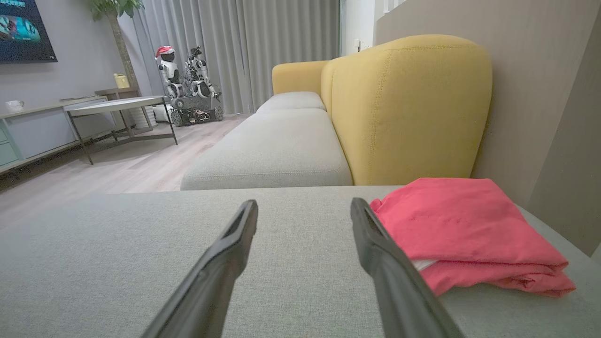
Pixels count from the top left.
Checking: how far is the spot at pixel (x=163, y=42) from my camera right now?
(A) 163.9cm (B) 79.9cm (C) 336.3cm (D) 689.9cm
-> C
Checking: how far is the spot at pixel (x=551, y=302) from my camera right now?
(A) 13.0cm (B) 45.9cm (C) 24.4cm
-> C
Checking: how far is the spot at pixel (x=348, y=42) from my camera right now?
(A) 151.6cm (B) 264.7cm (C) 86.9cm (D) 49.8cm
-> B
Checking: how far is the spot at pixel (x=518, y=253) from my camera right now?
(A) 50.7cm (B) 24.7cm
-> B
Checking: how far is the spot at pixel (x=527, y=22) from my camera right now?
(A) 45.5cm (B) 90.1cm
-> A
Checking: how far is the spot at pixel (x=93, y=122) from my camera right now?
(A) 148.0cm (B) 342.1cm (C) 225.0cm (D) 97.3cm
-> C
